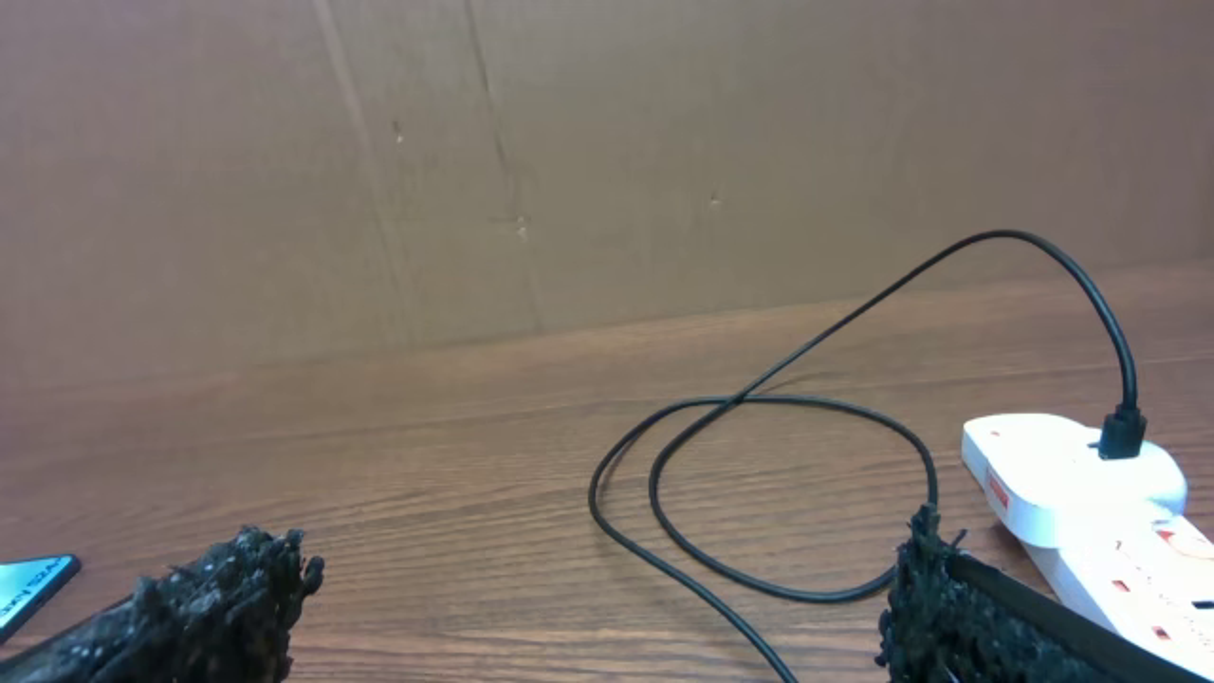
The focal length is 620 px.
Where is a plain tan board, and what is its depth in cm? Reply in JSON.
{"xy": [192, 253], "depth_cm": 67.9}
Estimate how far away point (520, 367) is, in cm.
60.3
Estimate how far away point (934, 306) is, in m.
0.558
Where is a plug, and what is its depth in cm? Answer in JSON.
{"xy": [1123, 433], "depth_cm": 26.7}
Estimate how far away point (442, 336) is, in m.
0.685
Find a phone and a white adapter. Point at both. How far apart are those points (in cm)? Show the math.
Phone: at (35, 577), depth ~ 41.8 cm
White adapter: at (1089, 509), depth ~ 26.5 cm
Offset in the image plane ~ 60.6 cm
Depth offset = 41.8 - 26.5 = 15.3 cm
Total distance = sqrt(offset in the image plane**2 + depth offset**2) = sqrt(60.6**2 + 15.3**2) = 62.5 cm
